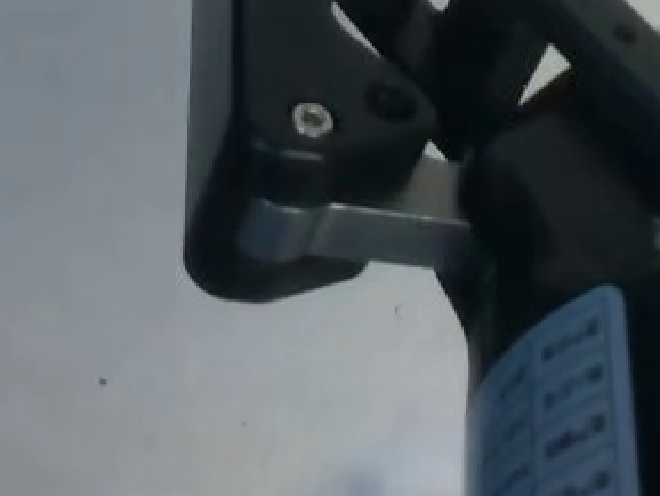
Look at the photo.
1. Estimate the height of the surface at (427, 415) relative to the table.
around 0.0 centimeters
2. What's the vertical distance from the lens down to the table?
around 39.5 centimeters
